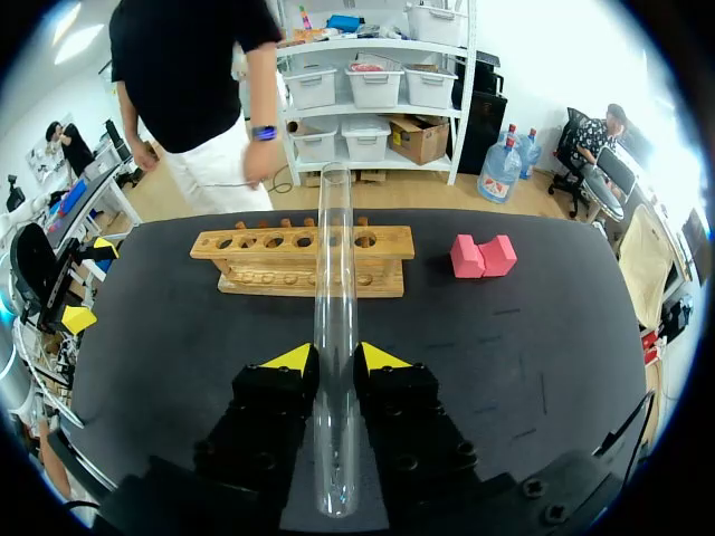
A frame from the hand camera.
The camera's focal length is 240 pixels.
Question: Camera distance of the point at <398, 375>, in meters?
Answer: 0.075 meters

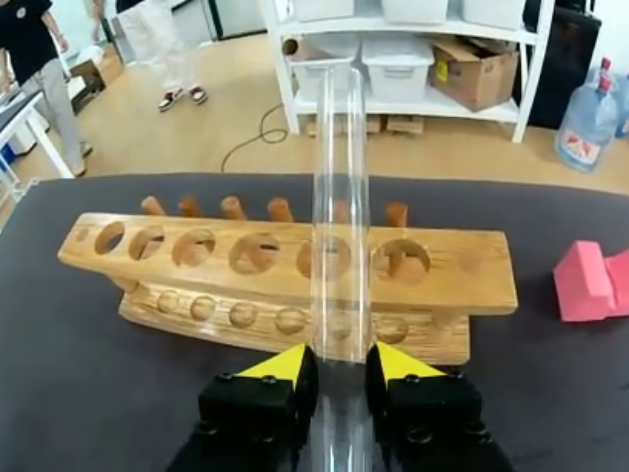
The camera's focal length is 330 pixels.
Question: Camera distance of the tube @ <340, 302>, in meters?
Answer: 0.101 meters

